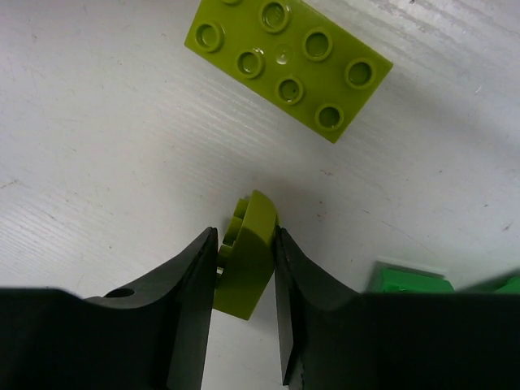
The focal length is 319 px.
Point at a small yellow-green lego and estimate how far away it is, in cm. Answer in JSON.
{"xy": [248, 265], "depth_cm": 12.9}
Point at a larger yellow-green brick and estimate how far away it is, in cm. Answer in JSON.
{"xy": [288, 61], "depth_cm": 10.2}
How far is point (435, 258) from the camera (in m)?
0.14
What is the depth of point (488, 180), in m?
0.12
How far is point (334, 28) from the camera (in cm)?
9.5
